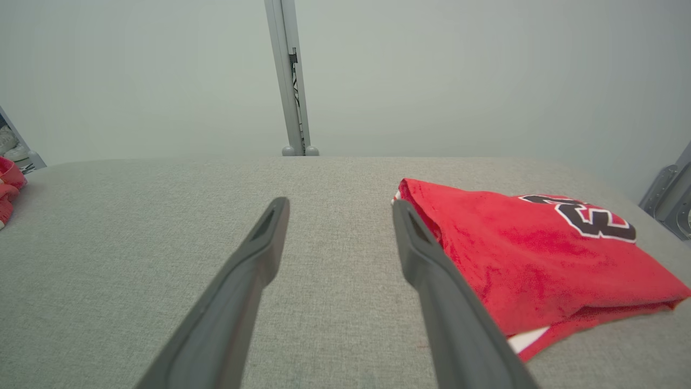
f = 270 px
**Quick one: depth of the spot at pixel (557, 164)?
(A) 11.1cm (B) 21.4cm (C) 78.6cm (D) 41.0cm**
D

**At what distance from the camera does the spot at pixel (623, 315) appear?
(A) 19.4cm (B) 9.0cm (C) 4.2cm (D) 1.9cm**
A

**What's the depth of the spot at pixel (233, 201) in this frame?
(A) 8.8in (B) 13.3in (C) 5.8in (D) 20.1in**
B

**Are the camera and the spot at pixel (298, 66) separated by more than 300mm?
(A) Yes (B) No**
A

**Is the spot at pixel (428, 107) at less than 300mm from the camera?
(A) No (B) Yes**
A

